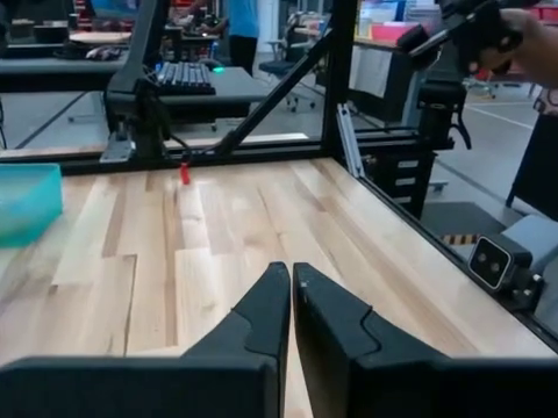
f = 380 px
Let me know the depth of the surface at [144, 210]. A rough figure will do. 54cm.
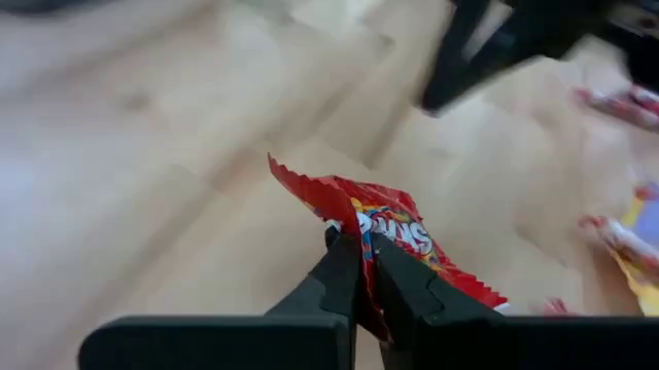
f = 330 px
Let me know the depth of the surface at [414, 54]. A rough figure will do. 29cm.
